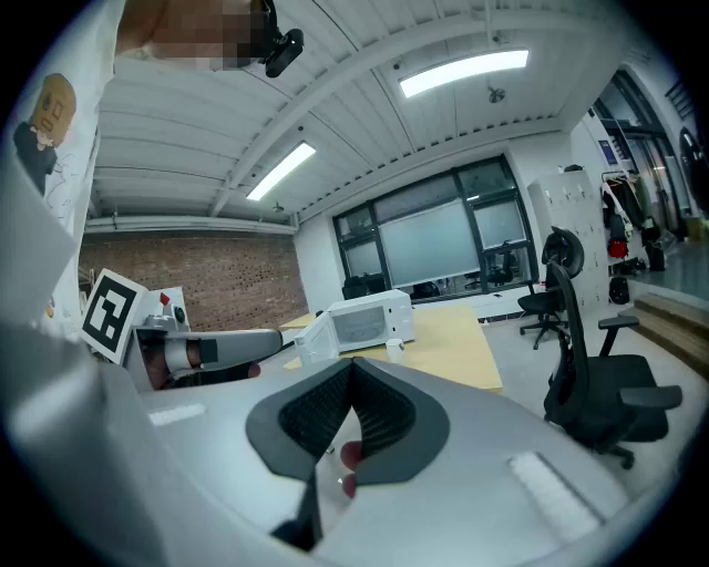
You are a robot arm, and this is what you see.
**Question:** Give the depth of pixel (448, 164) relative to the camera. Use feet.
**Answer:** 7.2 ft

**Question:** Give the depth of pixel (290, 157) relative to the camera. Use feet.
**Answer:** 4.8 ft

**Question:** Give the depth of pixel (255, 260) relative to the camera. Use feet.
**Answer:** 10.1 ft

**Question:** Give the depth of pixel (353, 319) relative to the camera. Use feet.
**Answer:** 3.5 ft

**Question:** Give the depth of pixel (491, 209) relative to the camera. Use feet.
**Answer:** 7.1 ft

